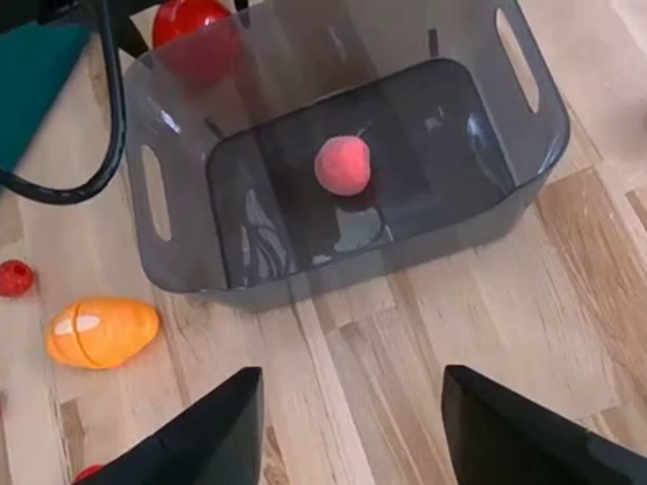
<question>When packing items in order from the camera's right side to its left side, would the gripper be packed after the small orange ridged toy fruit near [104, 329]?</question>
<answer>no</answer>
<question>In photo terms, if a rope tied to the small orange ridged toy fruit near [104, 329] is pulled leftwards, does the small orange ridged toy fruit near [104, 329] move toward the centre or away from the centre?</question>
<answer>away from the centre</answer>
